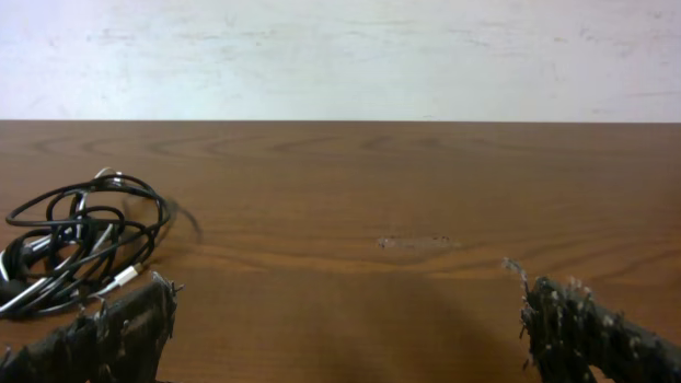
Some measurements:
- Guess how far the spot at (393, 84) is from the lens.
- 0.574 meters.
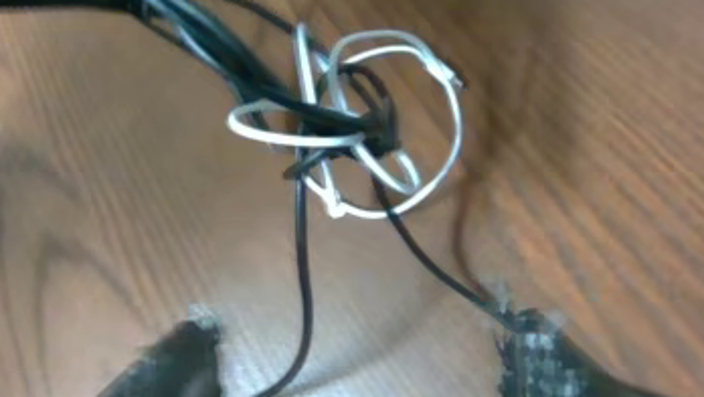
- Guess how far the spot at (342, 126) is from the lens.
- 0.212 meters.
